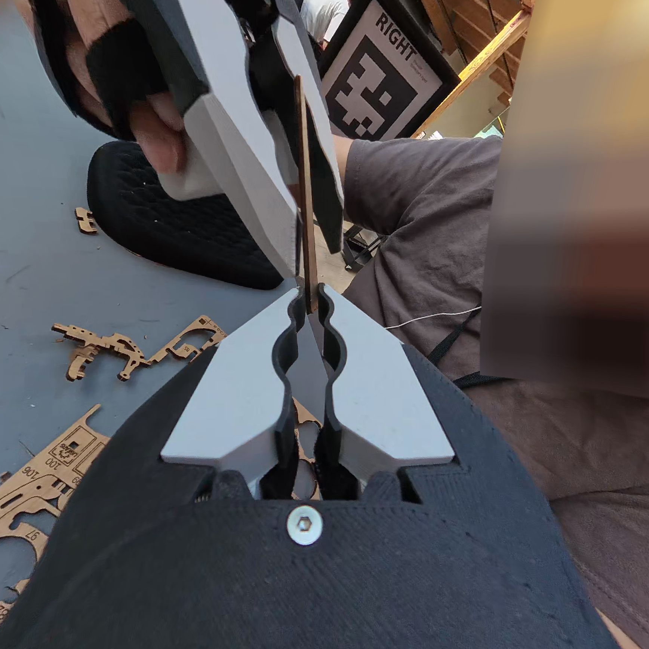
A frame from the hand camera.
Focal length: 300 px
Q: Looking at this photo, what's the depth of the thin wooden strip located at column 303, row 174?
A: approx. 126 mm
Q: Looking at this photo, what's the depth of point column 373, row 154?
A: approx. 374 mm
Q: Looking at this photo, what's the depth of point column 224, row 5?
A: approx. 95 mm
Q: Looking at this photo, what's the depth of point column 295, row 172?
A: approx. 146 mm
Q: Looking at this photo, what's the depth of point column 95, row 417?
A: approx. 152 mm
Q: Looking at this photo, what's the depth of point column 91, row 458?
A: approx. 141 mm
